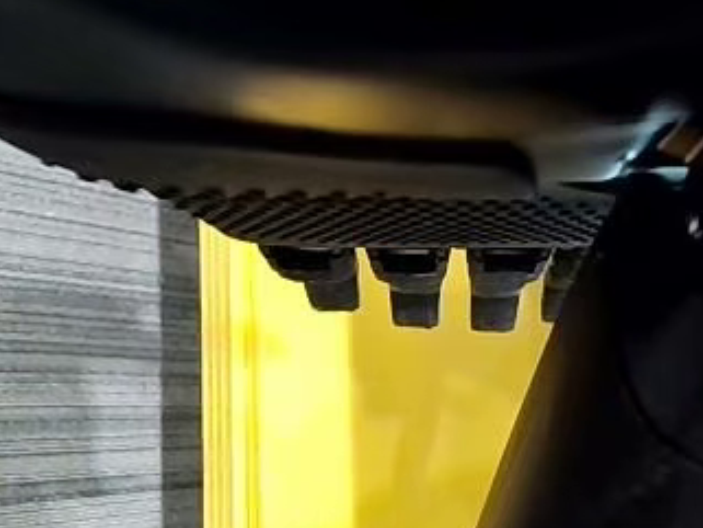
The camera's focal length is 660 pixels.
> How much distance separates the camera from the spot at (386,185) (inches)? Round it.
About 3 in from the camera.
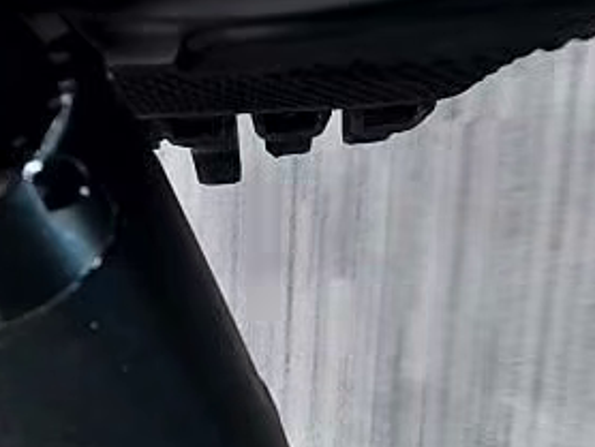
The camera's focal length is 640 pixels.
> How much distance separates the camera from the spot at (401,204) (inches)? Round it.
About 29 in from the camera.
